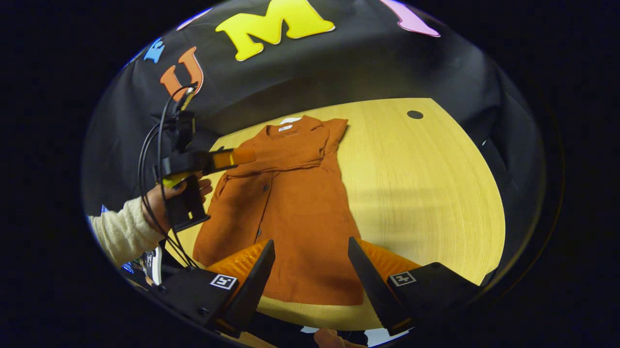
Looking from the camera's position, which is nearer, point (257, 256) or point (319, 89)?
point (257, 256)

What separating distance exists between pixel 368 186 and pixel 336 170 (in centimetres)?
8.0

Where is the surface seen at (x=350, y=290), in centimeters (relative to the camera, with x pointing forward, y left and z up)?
(17.5, -6.2, -20.0)

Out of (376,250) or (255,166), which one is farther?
(255,166)

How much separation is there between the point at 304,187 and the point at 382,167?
0.580 ft

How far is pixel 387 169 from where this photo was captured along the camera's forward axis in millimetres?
300

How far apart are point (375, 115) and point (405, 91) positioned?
0.213 meters

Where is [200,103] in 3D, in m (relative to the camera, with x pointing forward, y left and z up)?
(0.490, 0.497, 0.381)

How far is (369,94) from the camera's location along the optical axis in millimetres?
481

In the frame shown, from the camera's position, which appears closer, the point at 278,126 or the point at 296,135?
the point at 296,135

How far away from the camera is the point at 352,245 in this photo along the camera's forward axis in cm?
13.5

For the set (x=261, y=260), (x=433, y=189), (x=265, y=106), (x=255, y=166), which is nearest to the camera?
(x=261, y=260)

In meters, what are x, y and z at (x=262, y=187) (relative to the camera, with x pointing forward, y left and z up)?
(0.381, 0.123, -0.028)

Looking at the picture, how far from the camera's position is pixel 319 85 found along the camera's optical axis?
461mm

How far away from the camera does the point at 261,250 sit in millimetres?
119

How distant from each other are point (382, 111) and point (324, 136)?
0.778 ft

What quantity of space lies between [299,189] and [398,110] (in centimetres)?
43.2

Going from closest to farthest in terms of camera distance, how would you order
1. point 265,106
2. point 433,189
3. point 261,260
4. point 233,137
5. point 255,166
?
point 261,260, point 433,189, point 255,166, point 265,106, point 233,137

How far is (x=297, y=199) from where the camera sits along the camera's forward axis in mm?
323

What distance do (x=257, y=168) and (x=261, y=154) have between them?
67 mm

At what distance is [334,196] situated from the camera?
298 millimetres

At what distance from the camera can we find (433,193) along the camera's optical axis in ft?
0.747

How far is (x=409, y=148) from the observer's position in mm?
311
